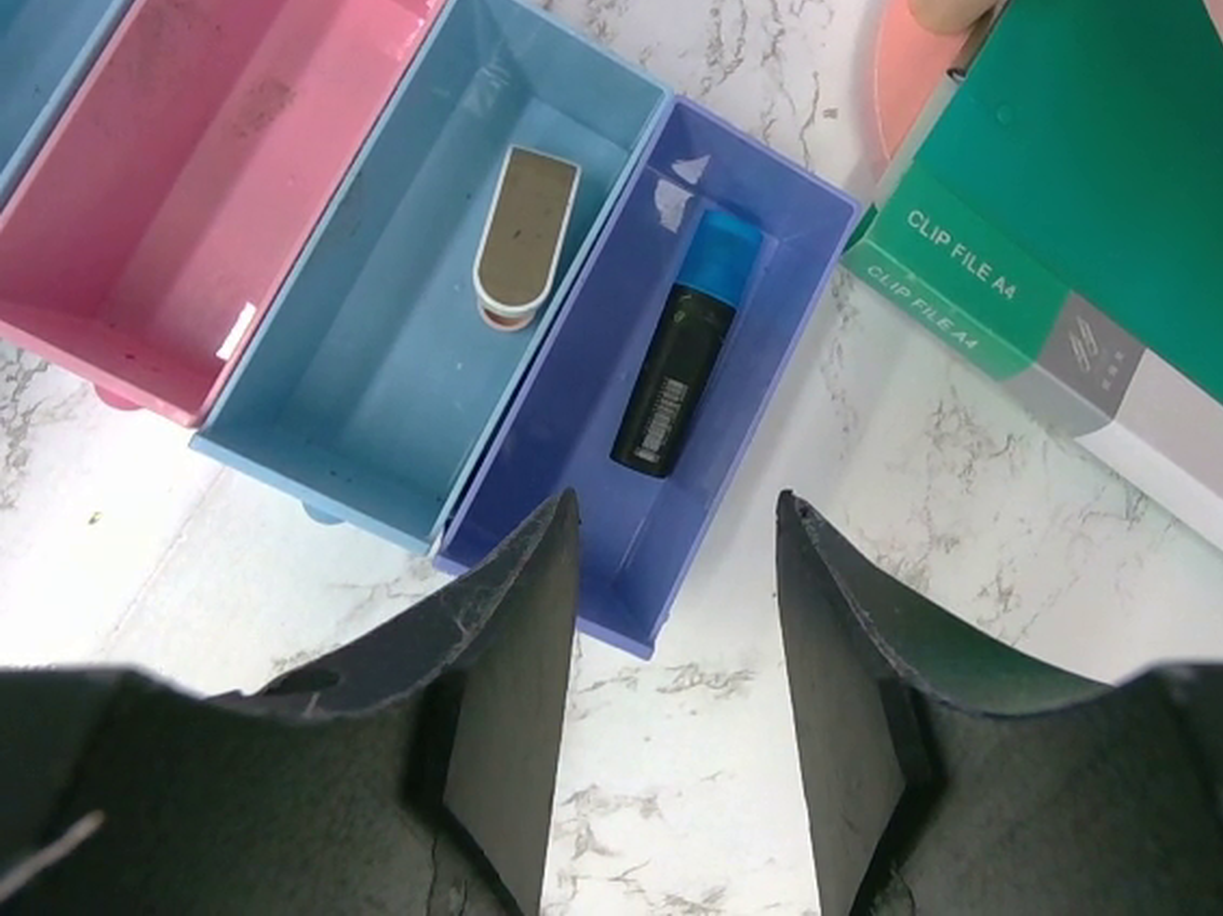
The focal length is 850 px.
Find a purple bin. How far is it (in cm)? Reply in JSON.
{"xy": [644, 526], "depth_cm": 33.7}
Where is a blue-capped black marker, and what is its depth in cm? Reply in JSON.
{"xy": [714, 279], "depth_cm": 32.8}
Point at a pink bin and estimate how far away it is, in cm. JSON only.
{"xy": [156, 225], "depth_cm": 30.4}
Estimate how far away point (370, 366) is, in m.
0.319
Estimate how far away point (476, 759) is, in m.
0.075
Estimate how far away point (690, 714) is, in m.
0.345
